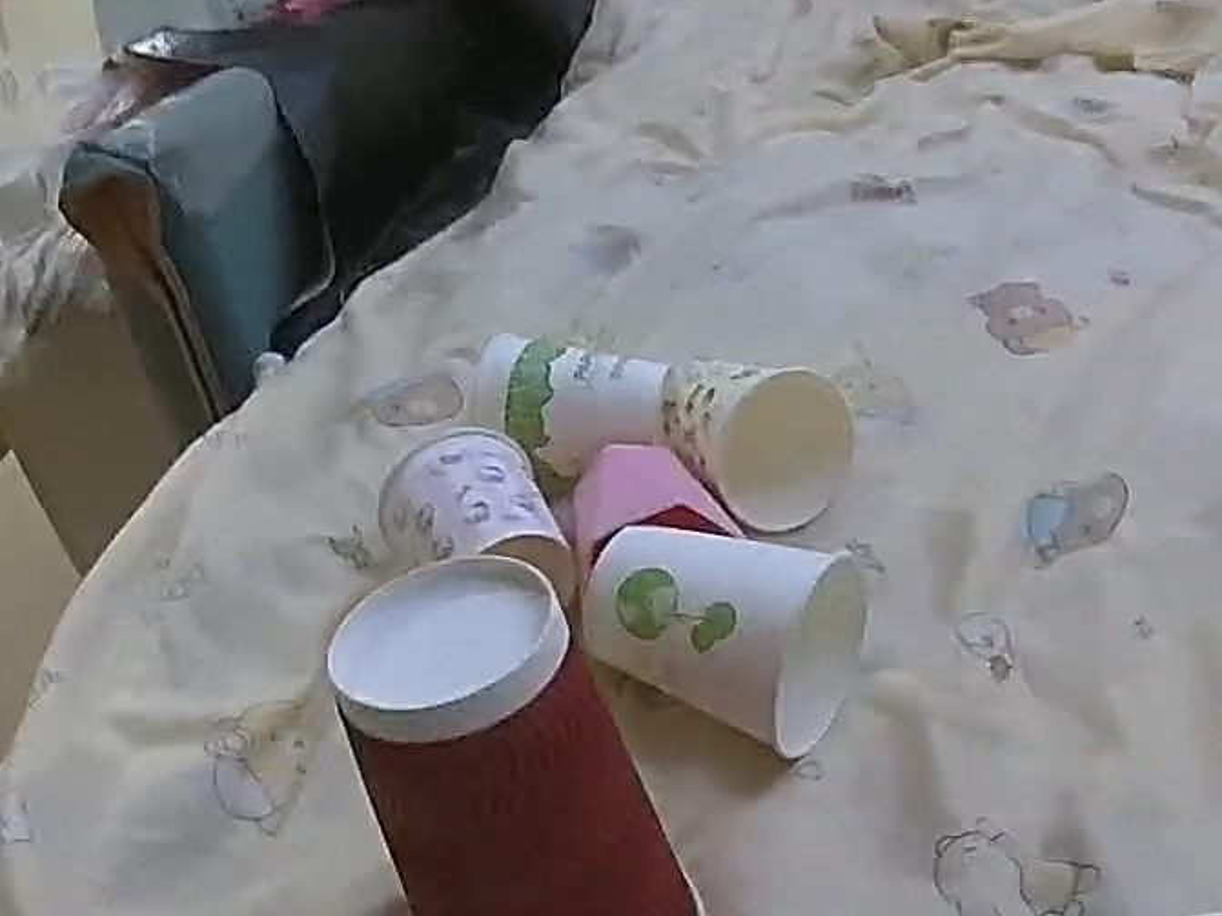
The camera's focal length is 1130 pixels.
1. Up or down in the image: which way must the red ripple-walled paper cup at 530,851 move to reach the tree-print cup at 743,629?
Up
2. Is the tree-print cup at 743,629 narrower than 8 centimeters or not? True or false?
True
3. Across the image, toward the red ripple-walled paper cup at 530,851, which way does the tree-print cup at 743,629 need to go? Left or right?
Left
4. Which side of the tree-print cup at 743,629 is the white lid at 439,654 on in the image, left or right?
Left
